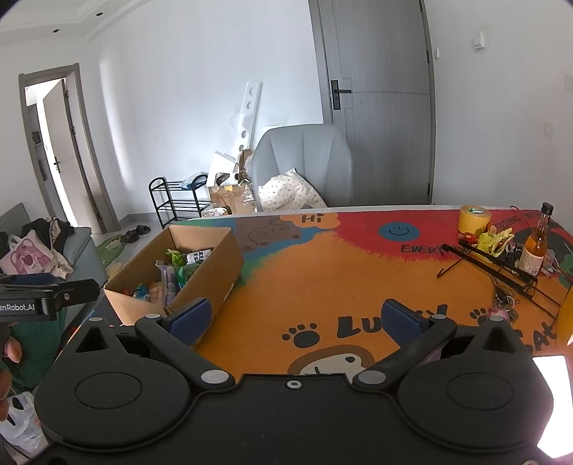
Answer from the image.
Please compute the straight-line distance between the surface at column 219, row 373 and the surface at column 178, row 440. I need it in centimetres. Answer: roughly 2 centimetres
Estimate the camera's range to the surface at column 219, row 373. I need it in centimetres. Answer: Looks like 6 centimetres.
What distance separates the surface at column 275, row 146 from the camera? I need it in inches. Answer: The surface at column 275, row 146 sits about 48 inches away.
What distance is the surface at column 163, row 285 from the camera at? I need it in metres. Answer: Estimated at 0.41 metres.
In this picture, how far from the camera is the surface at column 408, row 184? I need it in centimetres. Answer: Roughly 202 centimetres from the viewpoint.
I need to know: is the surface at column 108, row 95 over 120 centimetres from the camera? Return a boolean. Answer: True
